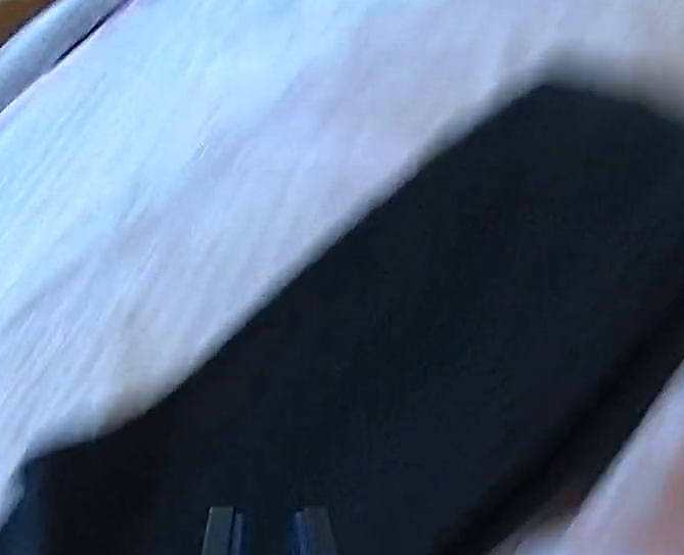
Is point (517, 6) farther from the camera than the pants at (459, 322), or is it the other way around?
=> point (517, 6)
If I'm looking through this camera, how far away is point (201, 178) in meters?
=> 0.375
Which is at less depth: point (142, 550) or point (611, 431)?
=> point (611, 431)
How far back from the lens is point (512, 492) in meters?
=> 0.152
